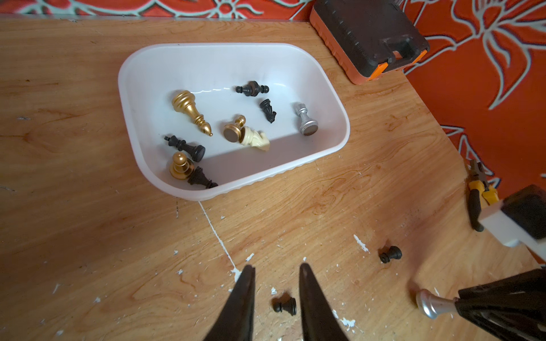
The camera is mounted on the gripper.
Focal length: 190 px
How much distance separates the camera from the point at [261, 307] (m)? Format: JSON
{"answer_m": 0.203}
Depth to the point at [116, 189], please. Use m. Format: JSON
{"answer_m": 0.198}
Based on this photo, what's the distance between the black pawn at [285, 305] and the gold pawn at [178, 166] (m)? Format: JSON
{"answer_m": 0.182}
distance from the point at [261, 307] to the point at [62, 114] (m)? Format: JSON
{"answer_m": 0.288}
I want to know how far the black pawn at [285, 305] is from the camera. Use m. Format: JSON
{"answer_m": 0.204}
Which of the gold pawn at [178, 166] and the point at [434, 143] is at the front, depth-wise? Format: JSON
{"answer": "gold pawn at [178, 166]"}
0.08 m — is the point at [128, 274] closer than that to the camera? Format: JSON
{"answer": false}
How far is the point at [345, 282] away from the point at [53, 251] (m)? Format: JSON
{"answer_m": 0.301}
